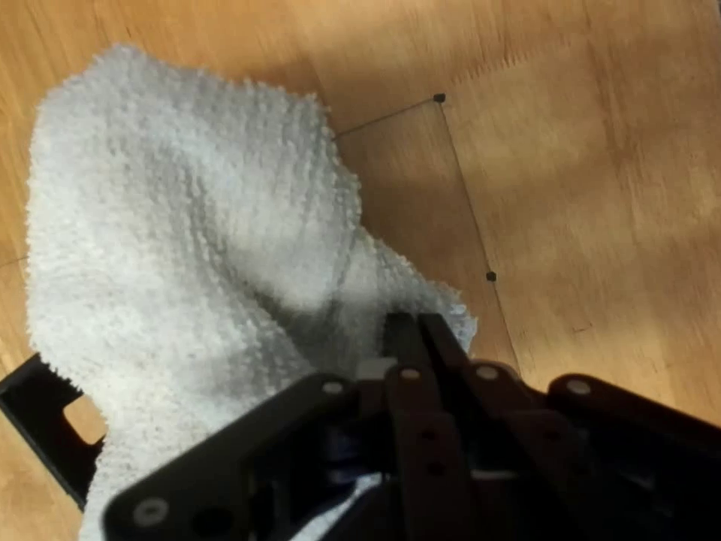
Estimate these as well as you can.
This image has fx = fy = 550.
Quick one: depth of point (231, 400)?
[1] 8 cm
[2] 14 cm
[2] 14 cm
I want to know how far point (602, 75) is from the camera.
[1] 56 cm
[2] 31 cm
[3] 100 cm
[2] 31 cm
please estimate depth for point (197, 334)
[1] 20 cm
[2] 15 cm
[2] 15 cm
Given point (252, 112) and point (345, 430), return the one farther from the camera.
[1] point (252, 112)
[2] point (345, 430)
[1] point (252, 112)
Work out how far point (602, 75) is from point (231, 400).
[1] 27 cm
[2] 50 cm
[1] 27 cm
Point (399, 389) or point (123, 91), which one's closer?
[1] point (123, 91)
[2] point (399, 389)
[2] point (399, 389)
